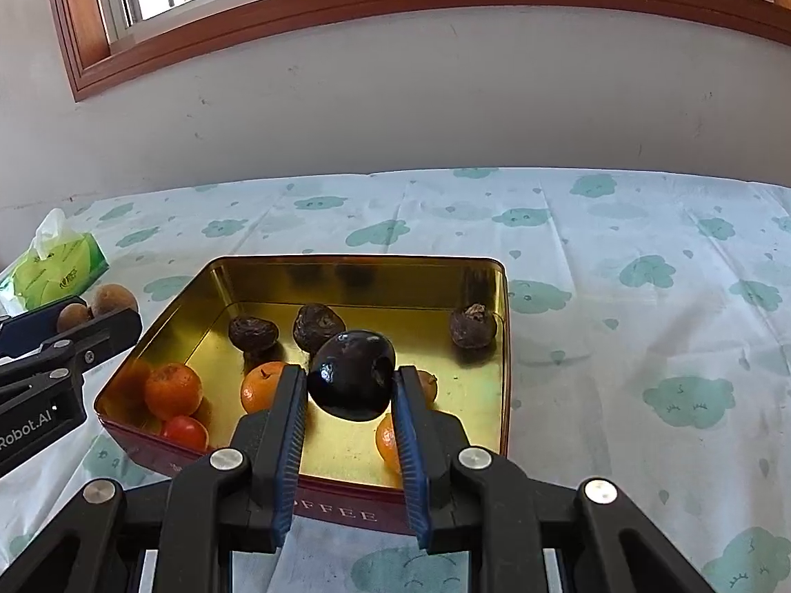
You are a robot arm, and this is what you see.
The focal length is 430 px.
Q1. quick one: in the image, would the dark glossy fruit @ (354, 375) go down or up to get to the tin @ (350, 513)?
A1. Down

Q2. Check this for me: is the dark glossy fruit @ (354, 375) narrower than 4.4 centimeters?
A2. Yes

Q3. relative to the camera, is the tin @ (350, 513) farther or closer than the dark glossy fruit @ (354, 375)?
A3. Farther

